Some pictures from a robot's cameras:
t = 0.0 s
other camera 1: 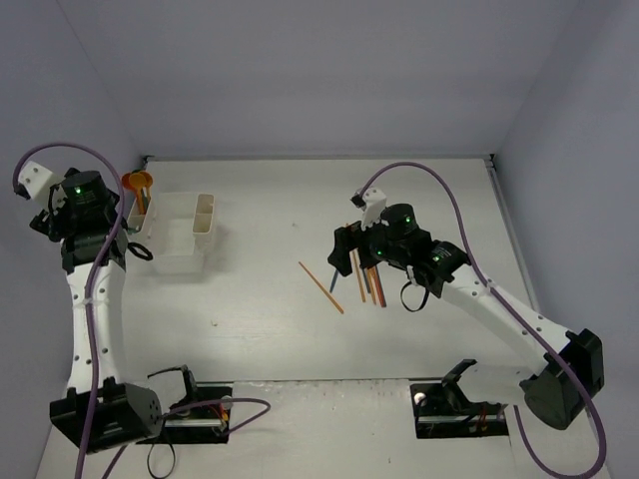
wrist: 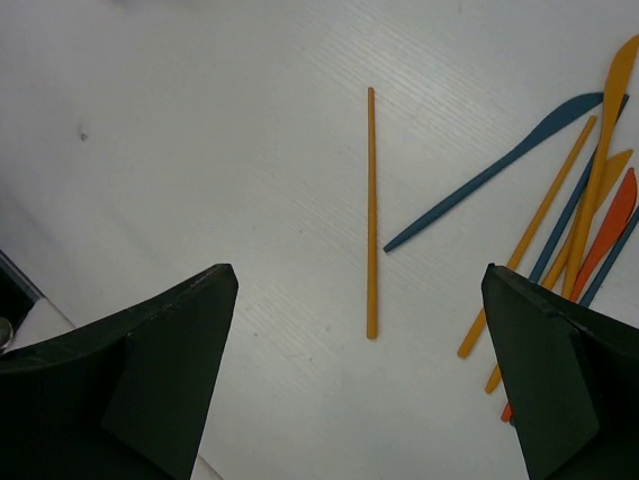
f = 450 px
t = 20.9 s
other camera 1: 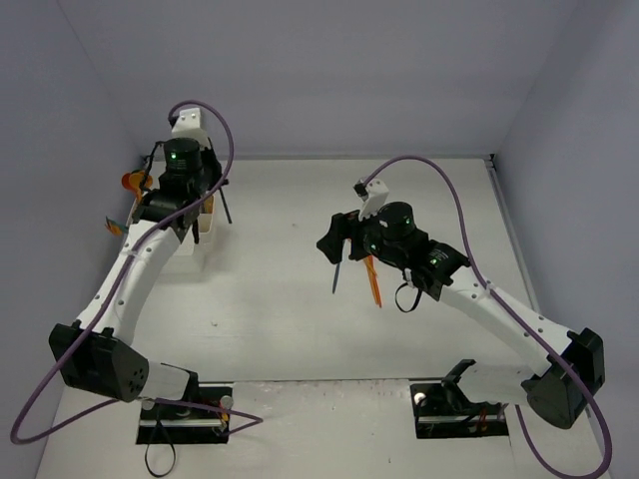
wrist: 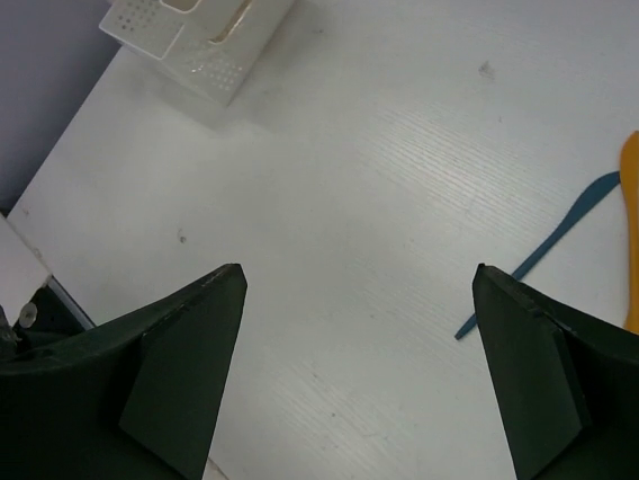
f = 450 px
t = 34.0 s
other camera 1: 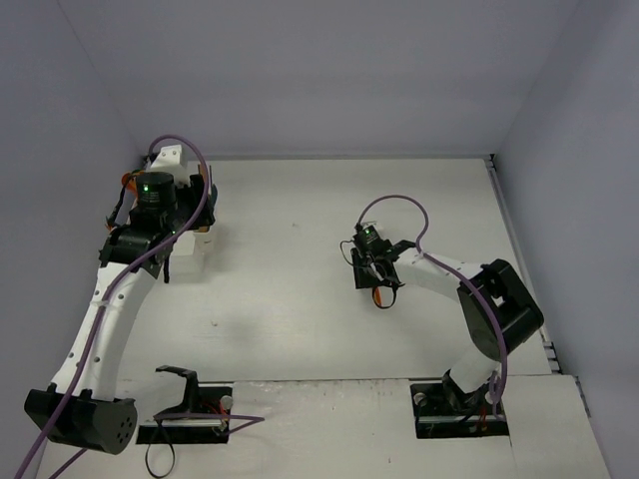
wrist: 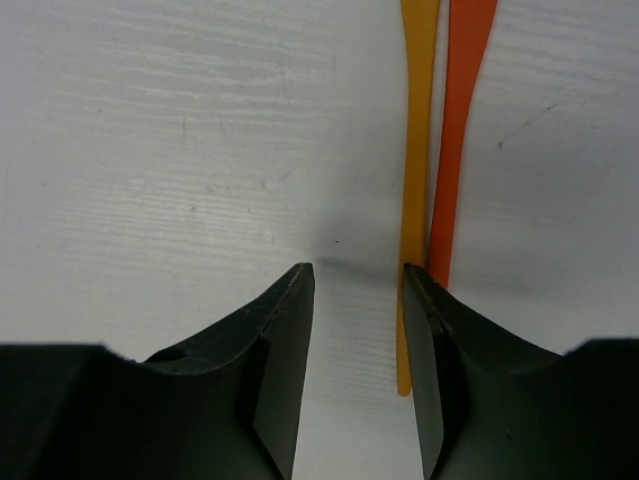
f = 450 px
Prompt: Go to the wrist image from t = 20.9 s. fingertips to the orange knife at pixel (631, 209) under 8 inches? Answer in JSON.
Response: {"answer": false}

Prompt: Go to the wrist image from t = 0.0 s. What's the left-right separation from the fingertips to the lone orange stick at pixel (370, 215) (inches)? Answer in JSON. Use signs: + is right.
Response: {"right_in": 0.4}

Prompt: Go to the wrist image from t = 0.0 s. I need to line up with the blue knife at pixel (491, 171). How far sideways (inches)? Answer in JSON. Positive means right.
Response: {"right_in": 3.7}

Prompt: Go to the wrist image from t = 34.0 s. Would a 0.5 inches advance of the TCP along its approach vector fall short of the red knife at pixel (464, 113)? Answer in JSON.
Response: {"answer": true}

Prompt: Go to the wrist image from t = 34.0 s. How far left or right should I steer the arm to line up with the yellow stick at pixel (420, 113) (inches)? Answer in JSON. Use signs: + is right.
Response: {"right_in": 0.8}

